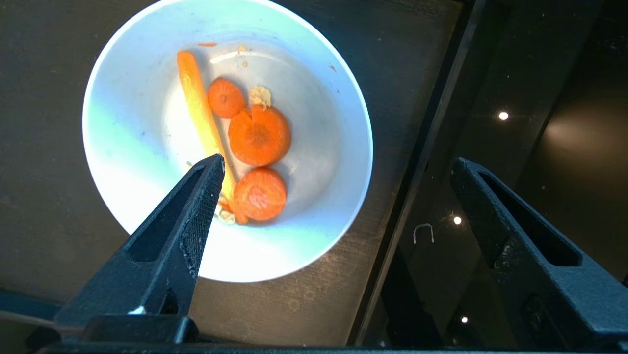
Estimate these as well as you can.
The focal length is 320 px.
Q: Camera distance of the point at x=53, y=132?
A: 18.2 centimetres.
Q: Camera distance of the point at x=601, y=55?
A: 16.1 centimetres.
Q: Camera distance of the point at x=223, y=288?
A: 20.5 centimetres.
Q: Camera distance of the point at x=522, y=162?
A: 17.9 centimetres.
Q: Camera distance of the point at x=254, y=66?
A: 15.7 centimetres.
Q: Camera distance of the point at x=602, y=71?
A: 16.2 centimetres.
